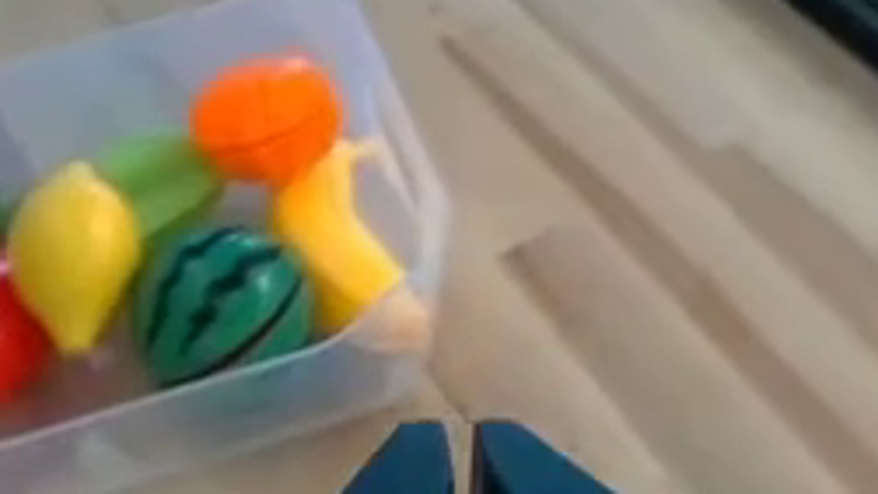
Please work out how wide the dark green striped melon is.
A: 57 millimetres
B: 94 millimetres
A: 57 millimetres
